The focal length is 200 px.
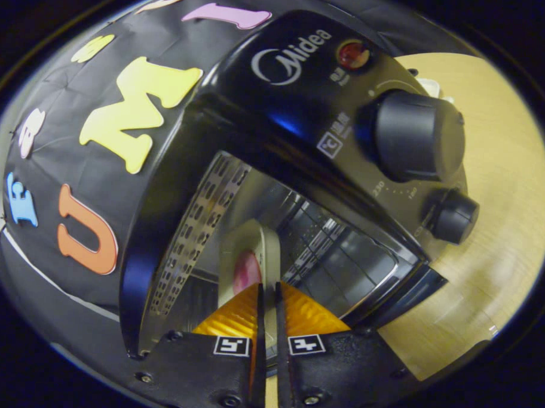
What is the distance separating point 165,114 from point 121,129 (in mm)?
136

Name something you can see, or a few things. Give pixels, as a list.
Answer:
- dish (249, 259)

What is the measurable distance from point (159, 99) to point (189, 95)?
0.275 ft

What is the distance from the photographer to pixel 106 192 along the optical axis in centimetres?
39.2

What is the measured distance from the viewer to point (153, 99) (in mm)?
358

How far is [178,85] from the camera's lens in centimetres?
35.3

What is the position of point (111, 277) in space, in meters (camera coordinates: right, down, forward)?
(-0.541, 0.279, 0.430)

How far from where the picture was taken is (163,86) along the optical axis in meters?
0.343

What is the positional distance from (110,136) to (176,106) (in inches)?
8.23

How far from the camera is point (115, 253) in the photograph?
0.444 meters

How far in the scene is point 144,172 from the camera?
0.412m

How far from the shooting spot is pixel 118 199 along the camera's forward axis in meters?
0.410

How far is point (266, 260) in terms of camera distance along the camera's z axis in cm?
13.9

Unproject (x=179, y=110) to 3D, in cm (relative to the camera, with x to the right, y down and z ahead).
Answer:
(-22.9, -26.9, 38.8)

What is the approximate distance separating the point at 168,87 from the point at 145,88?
70mm
